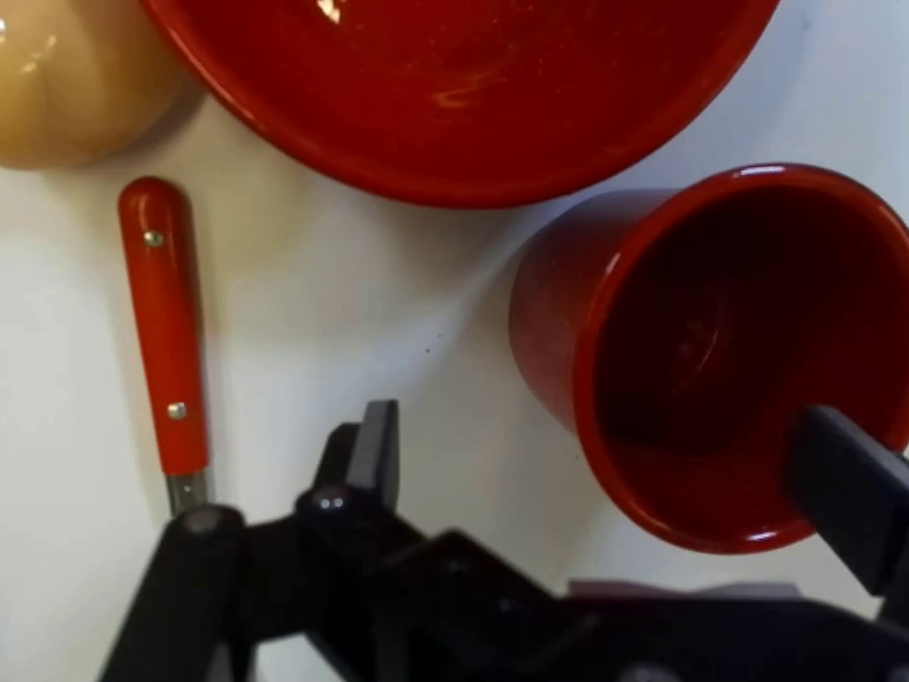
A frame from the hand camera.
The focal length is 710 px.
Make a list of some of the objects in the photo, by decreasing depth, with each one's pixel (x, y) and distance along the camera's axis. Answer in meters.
red bowl: [461, 103], 0.211 m
red handled knife: [155, 217], 0.201 m

